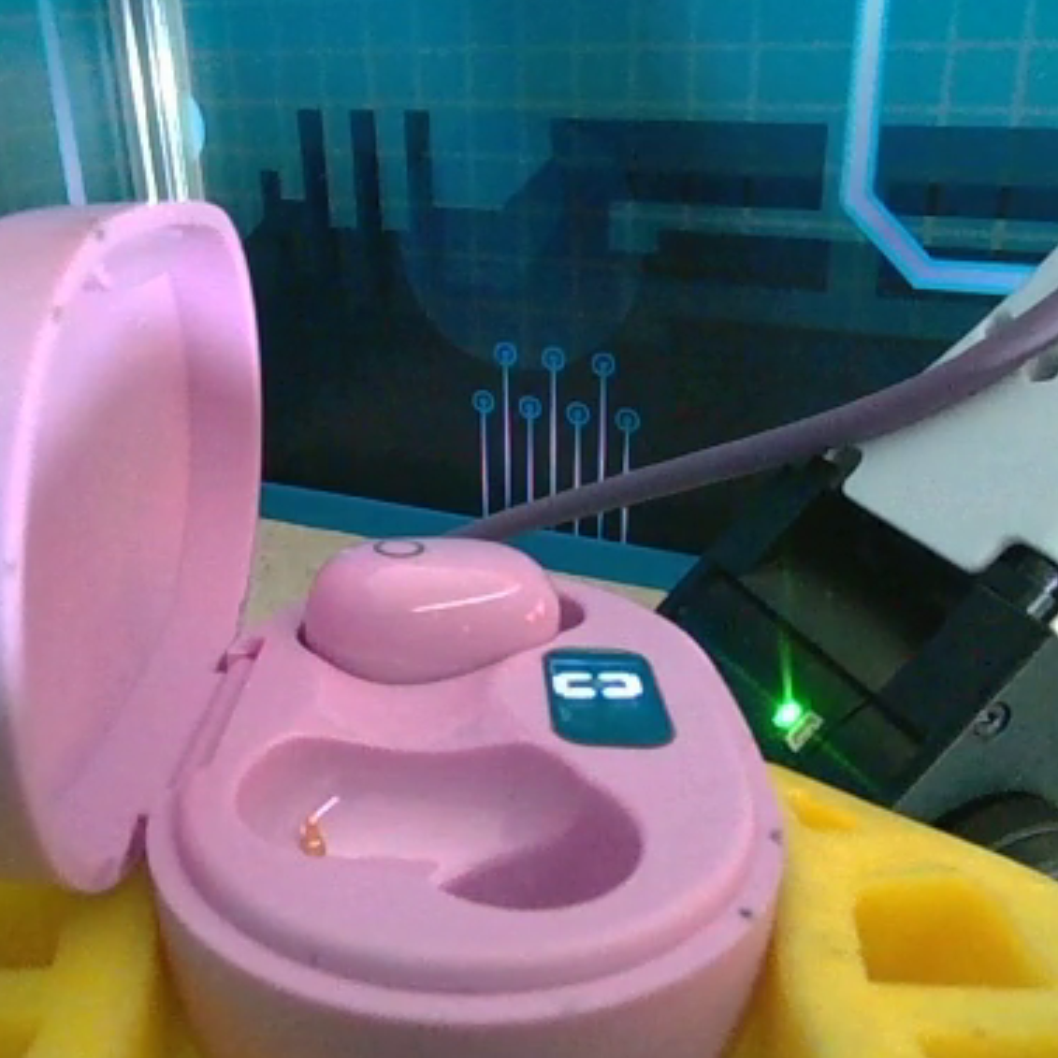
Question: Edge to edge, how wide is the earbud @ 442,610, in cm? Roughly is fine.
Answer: 1 cm.

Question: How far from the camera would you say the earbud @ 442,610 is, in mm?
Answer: 78 mm.

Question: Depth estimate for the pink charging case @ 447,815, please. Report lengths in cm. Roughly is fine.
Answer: 7 cm.

